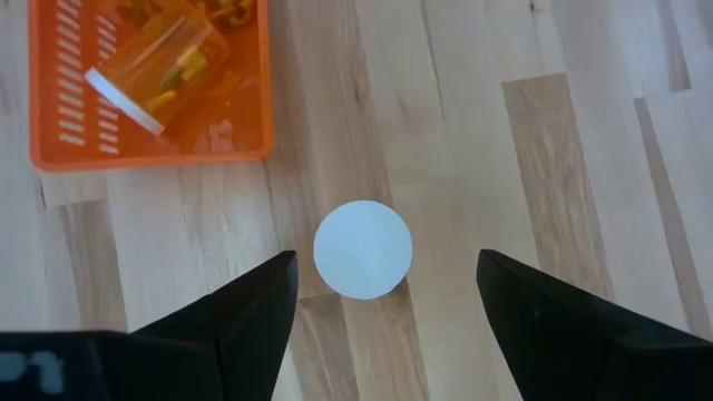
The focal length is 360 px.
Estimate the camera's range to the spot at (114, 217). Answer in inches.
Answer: 8.8 in, roughly.
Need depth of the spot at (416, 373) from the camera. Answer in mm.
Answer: Looks like 226 mm.
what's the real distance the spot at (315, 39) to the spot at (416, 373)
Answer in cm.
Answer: Somewhere around 22.5 cm.
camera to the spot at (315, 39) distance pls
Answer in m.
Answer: 0.238 m or so.
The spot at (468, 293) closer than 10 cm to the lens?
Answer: Nope.
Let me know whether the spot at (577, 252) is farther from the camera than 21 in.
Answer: Nope.
